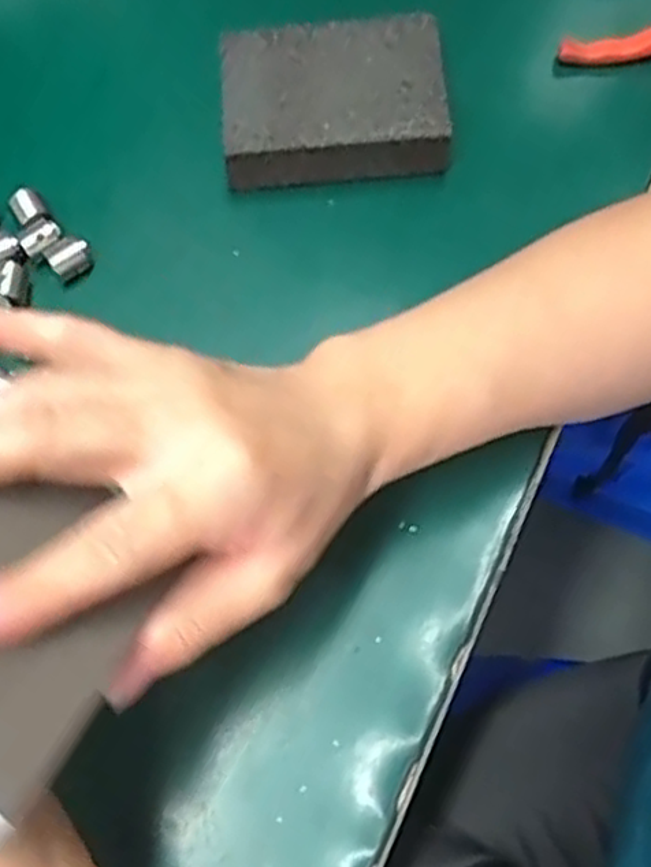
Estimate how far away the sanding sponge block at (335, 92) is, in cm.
41.4
